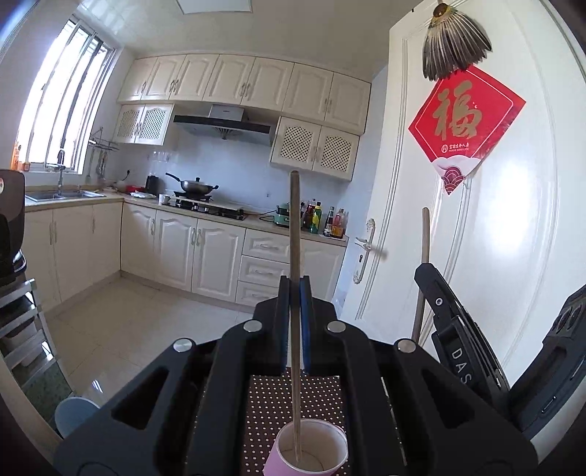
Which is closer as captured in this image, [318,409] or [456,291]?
[318,409]

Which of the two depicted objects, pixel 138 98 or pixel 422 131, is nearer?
pixel 422 131

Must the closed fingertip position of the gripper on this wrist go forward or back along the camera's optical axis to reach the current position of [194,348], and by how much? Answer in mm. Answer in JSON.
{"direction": "back", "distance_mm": 68}

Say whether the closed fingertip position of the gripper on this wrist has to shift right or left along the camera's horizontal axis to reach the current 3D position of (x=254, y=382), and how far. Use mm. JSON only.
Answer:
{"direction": "left", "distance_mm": 77}

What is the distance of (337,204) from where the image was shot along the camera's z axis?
2.178 m

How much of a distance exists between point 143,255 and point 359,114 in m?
2.259

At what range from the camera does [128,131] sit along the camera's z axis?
170.3cm

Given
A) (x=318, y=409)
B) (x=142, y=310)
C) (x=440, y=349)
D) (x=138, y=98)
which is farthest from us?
(x=138, y=98)

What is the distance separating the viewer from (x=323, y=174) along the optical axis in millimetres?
1990

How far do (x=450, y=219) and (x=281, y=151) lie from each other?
64.57 inches

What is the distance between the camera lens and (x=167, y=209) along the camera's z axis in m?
1.620

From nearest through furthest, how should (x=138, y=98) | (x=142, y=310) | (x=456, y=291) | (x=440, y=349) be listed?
(x=440, y=349), (x=456, y=291), (x=142, y=310), (x=138, y=98)

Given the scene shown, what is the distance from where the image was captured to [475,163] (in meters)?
0.381

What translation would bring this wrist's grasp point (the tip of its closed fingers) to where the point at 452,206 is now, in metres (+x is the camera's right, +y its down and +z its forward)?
(0.374, -0.085, 0.321)

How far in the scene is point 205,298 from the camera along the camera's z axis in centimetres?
176.3

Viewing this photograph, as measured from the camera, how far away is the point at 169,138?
1.849 metres

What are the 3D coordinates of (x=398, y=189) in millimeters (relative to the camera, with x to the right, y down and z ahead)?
(336, -124, 690)

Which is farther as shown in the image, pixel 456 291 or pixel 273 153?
pixel 273 153

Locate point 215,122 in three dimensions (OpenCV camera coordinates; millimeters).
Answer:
(-662, -859, 1648)

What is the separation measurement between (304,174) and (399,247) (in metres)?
1.606

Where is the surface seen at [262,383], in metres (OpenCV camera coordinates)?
(-0.063, 0.289, 0.347)

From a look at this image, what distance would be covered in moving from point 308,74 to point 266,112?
518 millimetres

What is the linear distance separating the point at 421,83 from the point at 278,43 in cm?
145.2

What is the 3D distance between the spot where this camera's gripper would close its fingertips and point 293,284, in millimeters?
15

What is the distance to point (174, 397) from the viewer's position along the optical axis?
4.1cm

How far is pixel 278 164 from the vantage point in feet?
6.371

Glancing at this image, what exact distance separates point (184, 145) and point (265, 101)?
96.5cm
